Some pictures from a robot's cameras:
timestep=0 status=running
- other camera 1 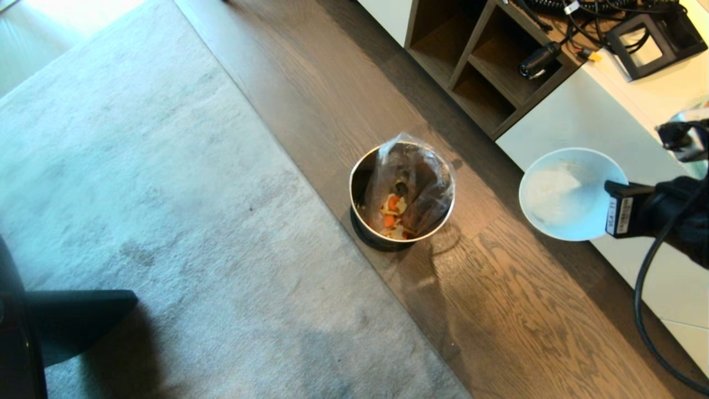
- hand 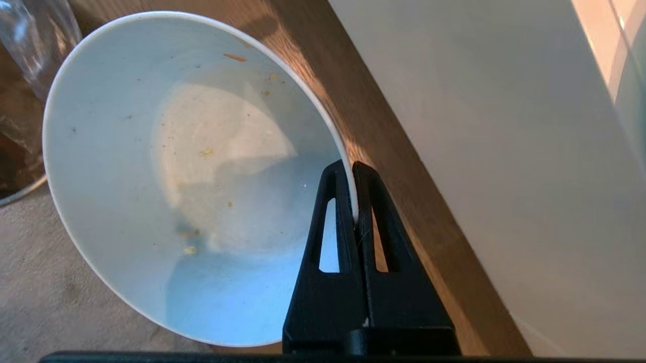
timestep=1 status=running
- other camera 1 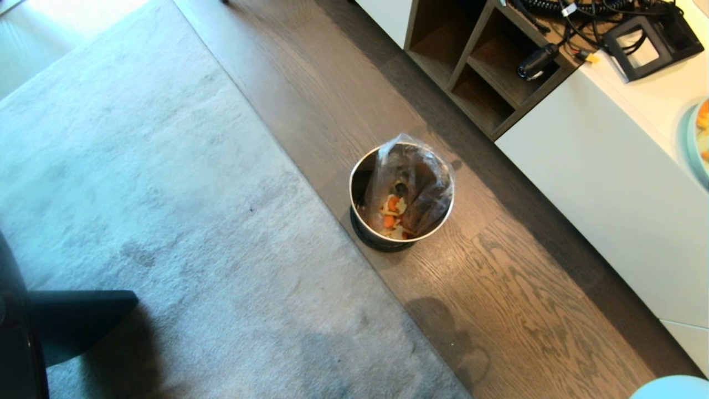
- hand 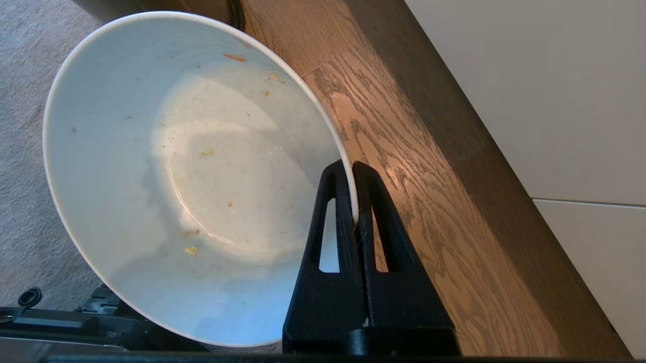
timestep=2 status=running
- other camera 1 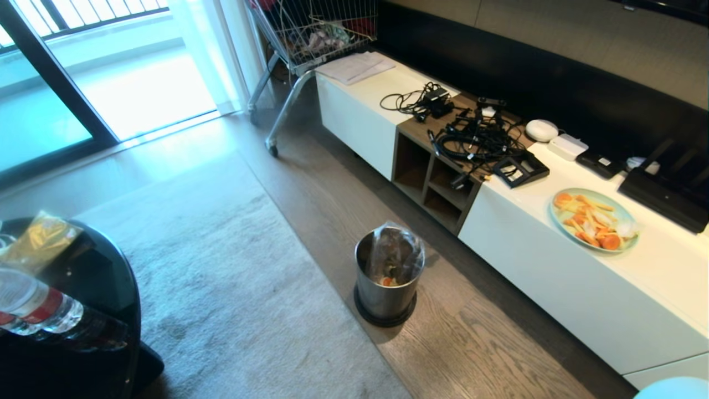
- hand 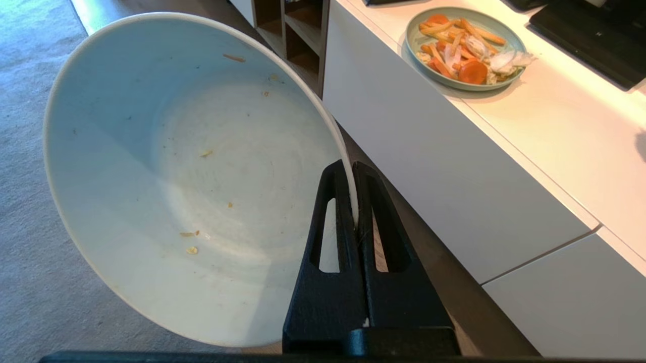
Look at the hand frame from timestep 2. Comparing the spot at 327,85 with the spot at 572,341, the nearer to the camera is the spot at 572,341.
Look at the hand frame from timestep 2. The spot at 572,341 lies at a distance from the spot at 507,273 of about 5.2 inches.
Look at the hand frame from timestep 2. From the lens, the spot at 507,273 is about 22.3 inches away.
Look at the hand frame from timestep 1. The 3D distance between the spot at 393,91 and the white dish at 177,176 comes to 21.3 inches.
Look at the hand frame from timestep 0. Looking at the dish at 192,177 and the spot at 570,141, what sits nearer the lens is the dish at 192,177.
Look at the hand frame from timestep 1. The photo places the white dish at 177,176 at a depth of 6.7 inches.
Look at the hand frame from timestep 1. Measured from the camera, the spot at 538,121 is 16.4 inches away.
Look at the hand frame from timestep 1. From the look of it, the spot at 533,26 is 13.3 inches from the camera.
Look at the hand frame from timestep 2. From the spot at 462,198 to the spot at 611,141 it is 8.7 inches.
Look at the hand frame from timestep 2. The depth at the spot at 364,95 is 26.7 inches.
